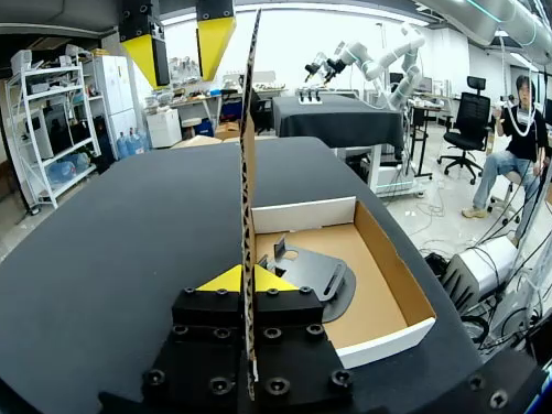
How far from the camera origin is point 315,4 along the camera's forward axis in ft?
11.05

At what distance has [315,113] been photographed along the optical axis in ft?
3.80

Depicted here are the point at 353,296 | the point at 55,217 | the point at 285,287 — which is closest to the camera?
the point at 285,287

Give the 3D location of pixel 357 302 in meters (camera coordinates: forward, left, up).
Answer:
(0.197, -0.078, -0.090)

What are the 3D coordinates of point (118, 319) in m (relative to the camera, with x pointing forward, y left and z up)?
(0.175, 0.152, -0.120)

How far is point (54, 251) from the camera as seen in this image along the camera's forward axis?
0.25 meters

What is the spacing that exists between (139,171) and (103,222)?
0.26 metres

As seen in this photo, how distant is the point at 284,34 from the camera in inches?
150.67

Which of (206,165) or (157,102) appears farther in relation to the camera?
(157,102)

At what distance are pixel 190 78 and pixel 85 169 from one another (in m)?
2.89

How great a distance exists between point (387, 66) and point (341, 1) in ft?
13.16

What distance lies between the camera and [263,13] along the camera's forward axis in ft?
11.68

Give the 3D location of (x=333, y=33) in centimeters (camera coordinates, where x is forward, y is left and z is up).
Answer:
(385.1, -136.0, 362.2)

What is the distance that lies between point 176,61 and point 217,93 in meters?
1.34

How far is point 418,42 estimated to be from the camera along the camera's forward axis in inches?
35.81

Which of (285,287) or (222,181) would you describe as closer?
(285,287)

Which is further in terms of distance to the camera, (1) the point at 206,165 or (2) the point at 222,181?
(1) the point at 206,165

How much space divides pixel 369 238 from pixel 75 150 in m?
3.79

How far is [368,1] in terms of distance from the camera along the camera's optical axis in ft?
10.39

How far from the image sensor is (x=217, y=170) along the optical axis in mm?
504

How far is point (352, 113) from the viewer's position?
3.839ft

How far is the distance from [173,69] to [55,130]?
299.5 cm

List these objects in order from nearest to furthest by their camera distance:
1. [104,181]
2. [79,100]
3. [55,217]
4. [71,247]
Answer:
[71,247]
[55,217]
[104,181]
[79,100]
